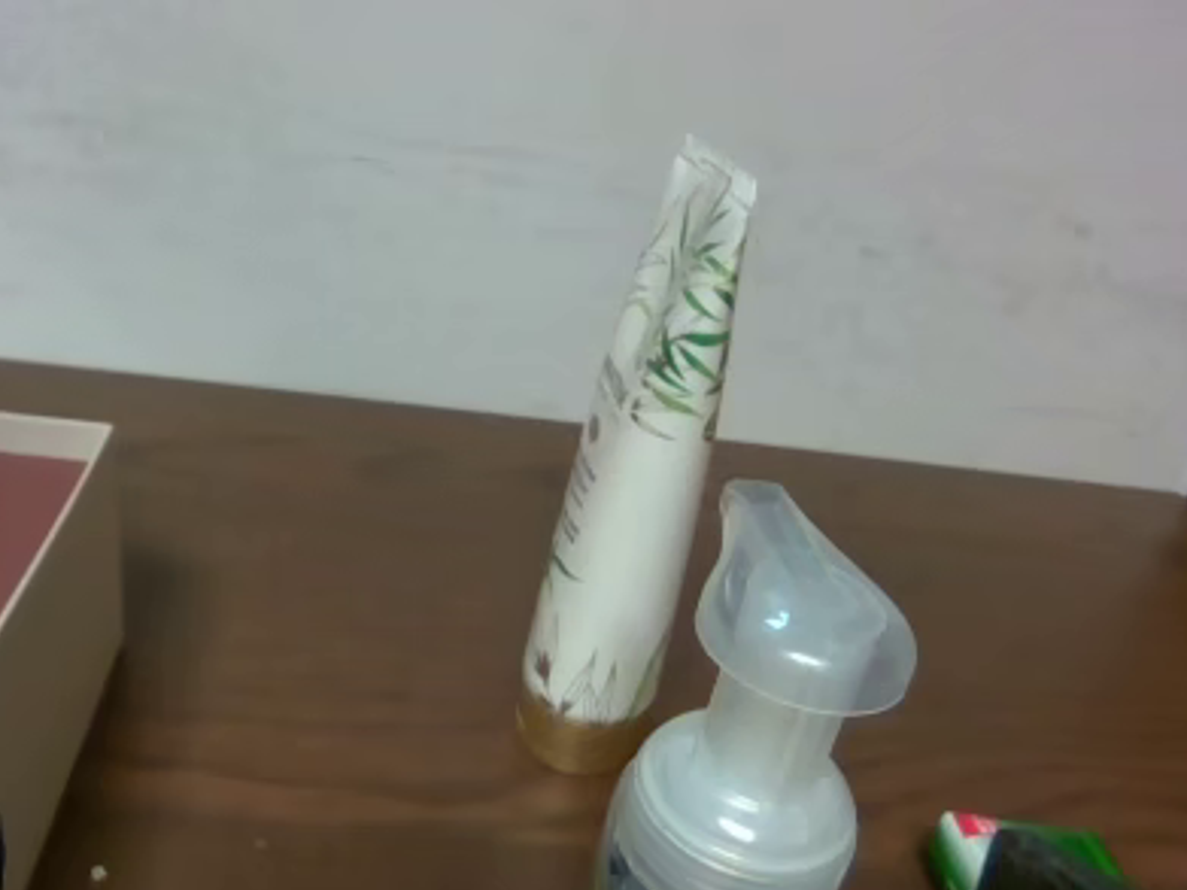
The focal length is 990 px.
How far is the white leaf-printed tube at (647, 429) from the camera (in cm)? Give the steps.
Real size ≈ 20.7 cm
Edges: (566, 770), (713, 153)
Apparent size = √((713 - 566)² + (770 - 153)²) = 634 px
Depth = focal length · real size / apparent size = 990 · 20.7 / 634 = 32.3 cm
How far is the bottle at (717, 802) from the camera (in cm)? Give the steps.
Real size ≈ 4.2 cm
Edges: (622, 777), (854, 838)
Apparent size = √((854 - 622)² + (838 - 777)²) = 240 px
Depth = focal length · real size / apparent size = 990 · 4.2 / 240 = 17.3 cm
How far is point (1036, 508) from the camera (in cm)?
61.6
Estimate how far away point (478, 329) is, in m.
0.59
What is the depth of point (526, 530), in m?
0.50
